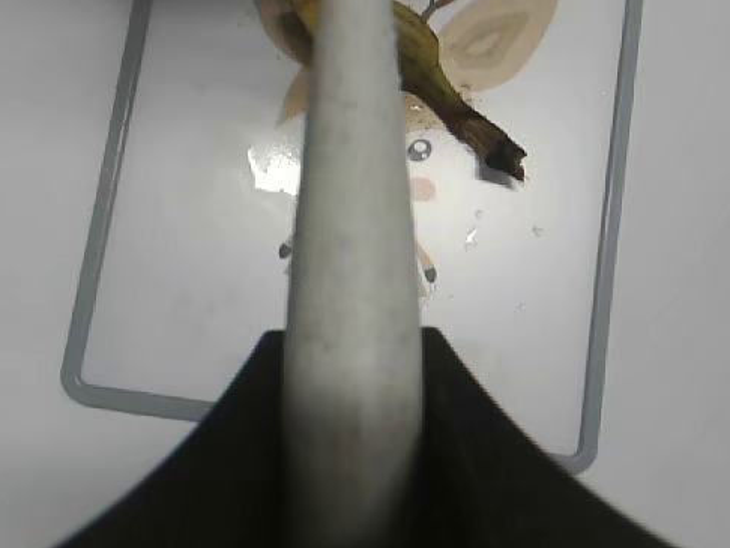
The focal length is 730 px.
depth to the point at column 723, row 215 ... 33 cm
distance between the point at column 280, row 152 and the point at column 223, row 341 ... 9 cm
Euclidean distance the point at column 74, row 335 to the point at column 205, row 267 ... 6 cm
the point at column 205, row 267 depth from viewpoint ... 32 cm
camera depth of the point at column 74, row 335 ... 31 cm
